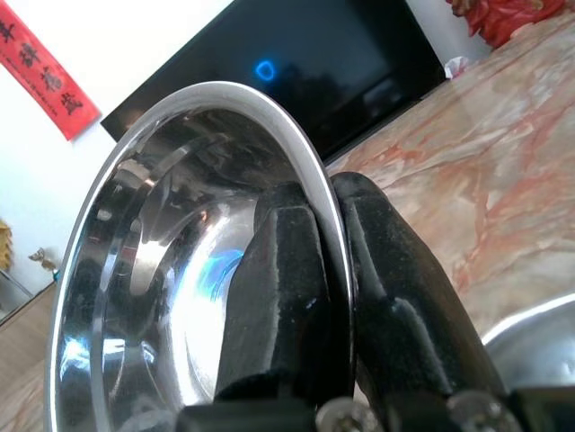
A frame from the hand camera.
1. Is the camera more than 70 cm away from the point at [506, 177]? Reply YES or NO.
NO.
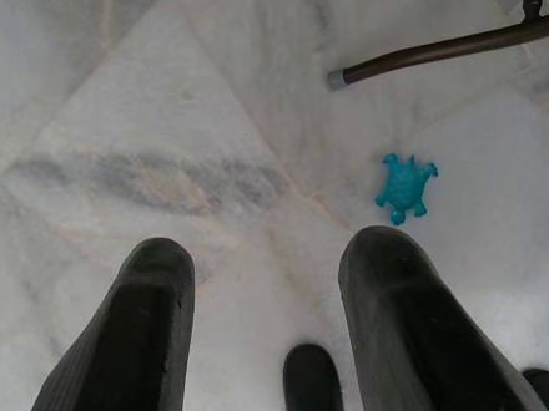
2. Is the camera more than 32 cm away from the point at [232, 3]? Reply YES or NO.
YES.
